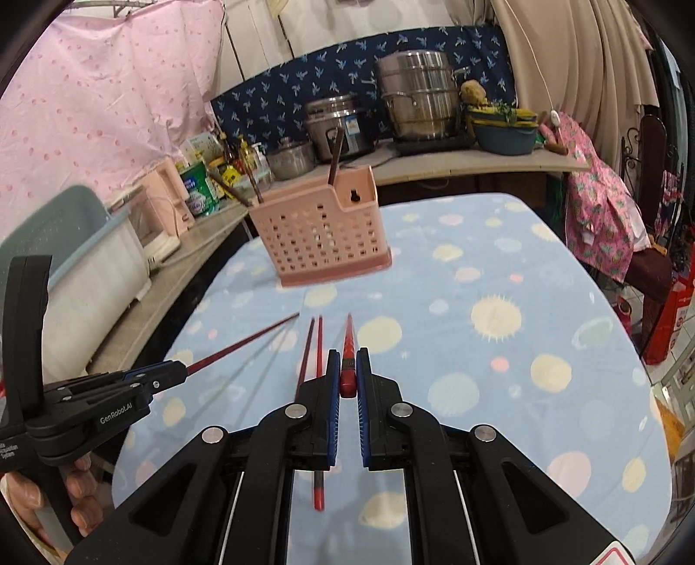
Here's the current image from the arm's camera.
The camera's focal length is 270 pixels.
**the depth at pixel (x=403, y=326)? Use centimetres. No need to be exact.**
~31 centimetres

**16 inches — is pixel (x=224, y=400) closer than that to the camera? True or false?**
true

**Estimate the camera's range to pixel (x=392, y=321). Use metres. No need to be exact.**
~0.32 metres

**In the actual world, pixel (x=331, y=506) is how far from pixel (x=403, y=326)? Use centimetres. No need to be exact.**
~21 centimetres

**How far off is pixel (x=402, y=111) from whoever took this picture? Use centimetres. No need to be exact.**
~72 centimetres

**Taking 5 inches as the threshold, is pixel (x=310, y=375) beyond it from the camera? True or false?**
true

